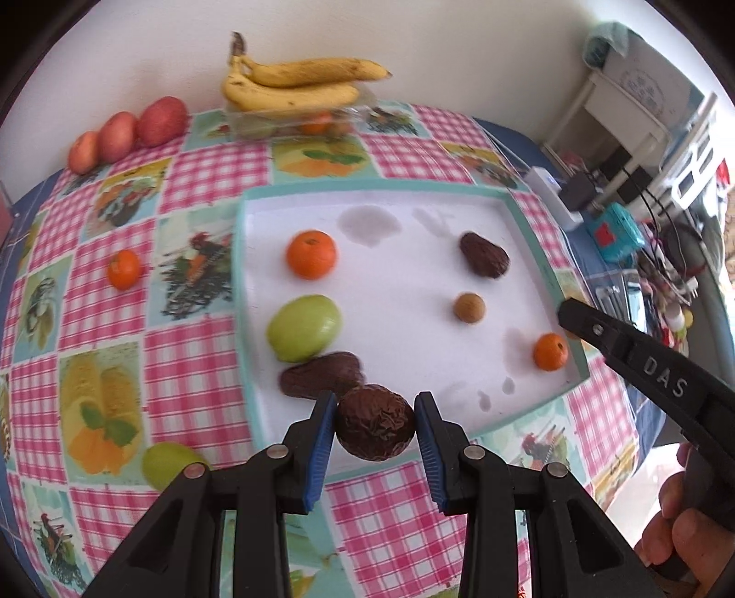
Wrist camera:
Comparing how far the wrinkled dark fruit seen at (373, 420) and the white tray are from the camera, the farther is the white tray.
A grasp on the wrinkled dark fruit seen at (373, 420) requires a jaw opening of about 1.2 in.
